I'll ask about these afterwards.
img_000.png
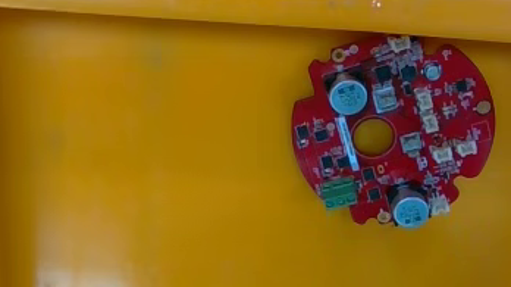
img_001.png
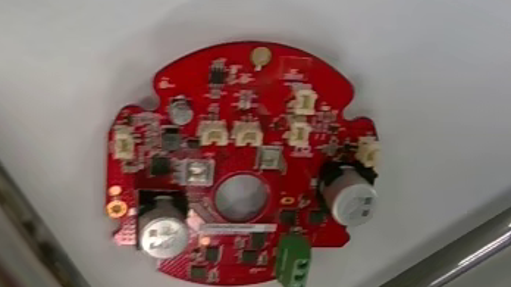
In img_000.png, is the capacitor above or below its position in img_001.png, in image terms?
Above
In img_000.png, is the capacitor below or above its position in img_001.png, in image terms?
Above
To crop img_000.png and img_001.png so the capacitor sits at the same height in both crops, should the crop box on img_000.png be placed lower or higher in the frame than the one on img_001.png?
Higher
